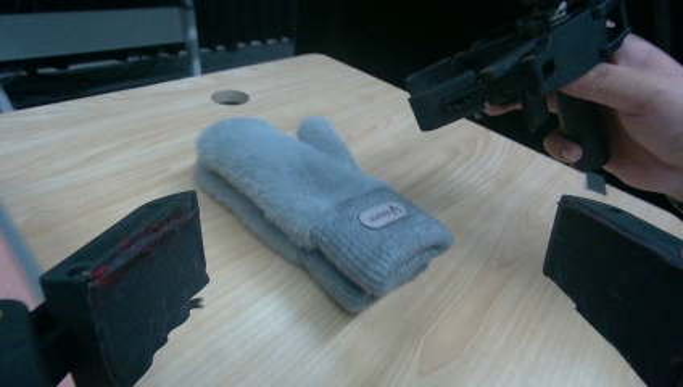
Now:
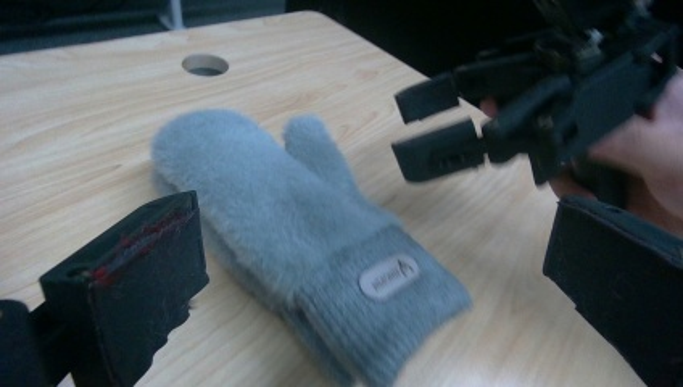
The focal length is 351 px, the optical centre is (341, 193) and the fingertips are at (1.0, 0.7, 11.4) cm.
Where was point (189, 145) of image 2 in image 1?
[226, 137]
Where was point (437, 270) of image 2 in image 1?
[422, 214]
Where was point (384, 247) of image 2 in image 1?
[379, 199]
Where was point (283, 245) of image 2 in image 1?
[300, 201]
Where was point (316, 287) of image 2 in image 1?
[327, 224]
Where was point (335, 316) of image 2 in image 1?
[342, 240]
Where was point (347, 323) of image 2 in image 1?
[351, 243]
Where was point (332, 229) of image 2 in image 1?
[338, 187]
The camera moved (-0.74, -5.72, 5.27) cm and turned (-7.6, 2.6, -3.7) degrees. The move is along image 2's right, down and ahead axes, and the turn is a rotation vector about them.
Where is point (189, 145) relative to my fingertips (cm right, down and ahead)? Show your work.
Match in image 1: (226, 137)
Lens distortion: small
With the camera's turn undone = (226, 137) rotated by (7.6, -2.6, 3.7) degrees = (210, 78)
Shift in y = 78 - 145 = -67 px
Pixels from centre = 78 - 193 = -115 px
Depth = (focal length * move down - pixels from centre * move ahead) / shift = (351 * (-5.72) - (-115) * 5.27) / (-67) = (-2007.72 - (-606.05)) / (-67) = -1401.67 / (-67) = 20.9 cm
Right of the camera = (x - centre x) * depth / focal length = (189 - 341) * 20.9 / 351 = -9.1 cm
Down from the camera = (y - centre y) * depth / focal length = (145 - 193) * 20.9 / 351 = -2.9 cm
Offset = (right, down, depth) - fingertips = (-9.1, -2.9, 20.9) - (1.0, 0.7, 11.4) = (-10.1, -3.6, 9.5) cm
Between the fingers? no
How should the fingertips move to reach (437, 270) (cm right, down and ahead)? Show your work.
Match in image 1: (422, 214)
Lens distortion: small
With the camera's turn undone = (422, 214) rotated by (7.6, -2.6, 3.7) degrees = (405, 172)
Shift in y = 172 - 270 = -98 px
Pixels from centre = 172 - 193 = -21 px
Depth = (focal length * move down - pixels from centre * move ahead) / shift = (351 * (-5.72) - (-21) * 5.27) / (-98) = (-2007.72 - (-110.67)) / (-98) = -1897.05 / (-98) = 19.4 cm
Right of the camera = (x - centre x) * depth / focal length = (437 - 341) * 19.4 / 351 = 5.3 cm
Down from the camera = (y - centre y) * depth / focal length = (270 - 193) * 19.4 / 351 = 4.3 cm
Offset = (right, down, depth) - fingertips = (5.3, 4.3, 19.4) - (1.0, 0.7, 11.4) = (4.3, 3.6, 8.0) cm
Between the fingers? no
